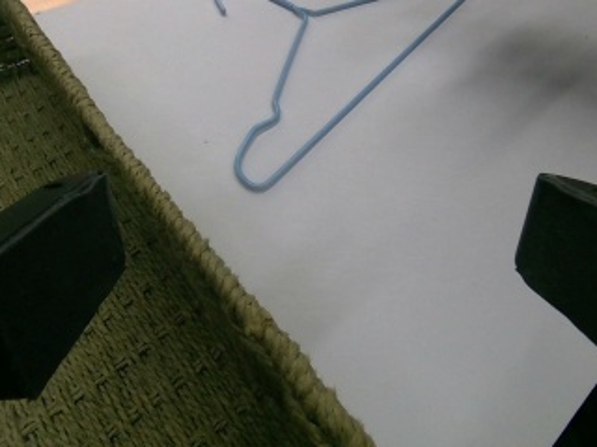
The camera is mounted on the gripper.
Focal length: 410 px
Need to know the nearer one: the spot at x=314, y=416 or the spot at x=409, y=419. spot at x=314, y=416
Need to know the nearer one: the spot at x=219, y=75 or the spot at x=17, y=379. spot at x=17, y=379
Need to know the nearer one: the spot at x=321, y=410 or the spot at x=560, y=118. spot at x=321, y=410
